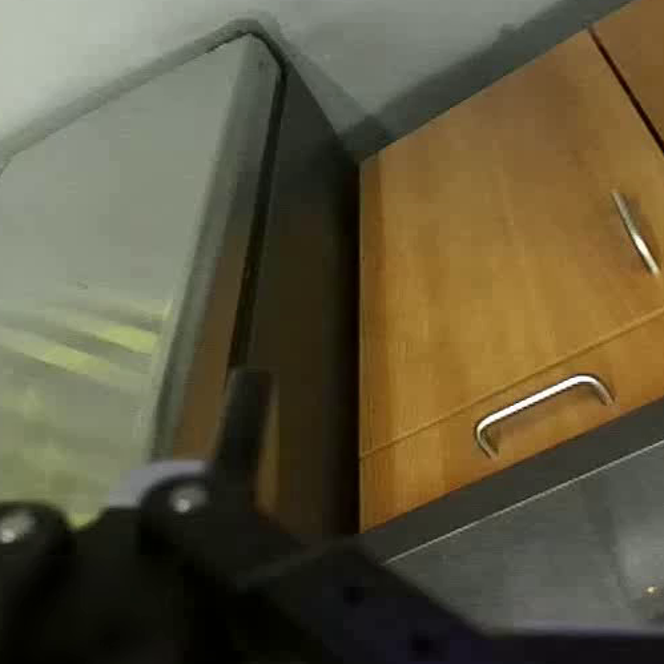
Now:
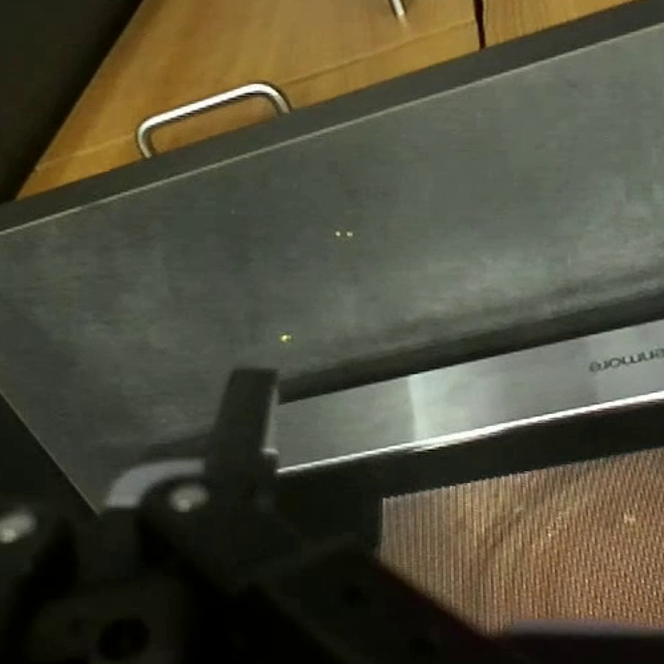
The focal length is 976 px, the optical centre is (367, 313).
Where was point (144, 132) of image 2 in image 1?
[480, 431]
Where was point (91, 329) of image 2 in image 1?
[480, 609]
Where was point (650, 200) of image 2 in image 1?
out of view
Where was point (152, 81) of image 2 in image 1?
[427, 355]
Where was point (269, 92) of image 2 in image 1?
[589, 381]
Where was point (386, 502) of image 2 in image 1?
out of view
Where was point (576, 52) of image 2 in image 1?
out of view
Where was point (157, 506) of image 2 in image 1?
on the gripper
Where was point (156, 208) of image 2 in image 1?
[539, 512]
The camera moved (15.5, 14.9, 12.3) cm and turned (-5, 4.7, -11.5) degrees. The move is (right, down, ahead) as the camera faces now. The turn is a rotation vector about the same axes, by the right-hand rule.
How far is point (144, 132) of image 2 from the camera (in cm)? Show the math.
Match in image 1: (480, 431)
Lens distortion: small
Without the rotation = (480, 431) rotated by (5, -4.7, 11.5) degrees = (382, 357)
Shift in x = 382 - 144 = 238 px
Pixels from centre = 382 - 367 = 15 px
Depth = (focal length × move right - pixels from centre × move ahead) / shift = (976 × 15.5 - 15 × 12.3) / 238 = (15128 - 184.5) / 238 = 14943.5 / 238 = 62.8 cm
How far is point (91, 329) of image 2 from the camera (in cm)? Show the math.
Match in image 1: (480, 609)
Lens distortion: small
Without the rotation = (480, 609) rotated by (5, -4.7, 11.5) degrees = (347, 526)
Shift in x = 347 - 91 = 256 px
Pixels from centre = 347 - 367 = -20 px
Depth = (focal length × move right - pixels from centre × move ahead) / shift = (976 × 15.5 - (-20) × 12.3) / 256 = (15128 - (-246)) / 256 = 15374 / 256 = 60.1 cm
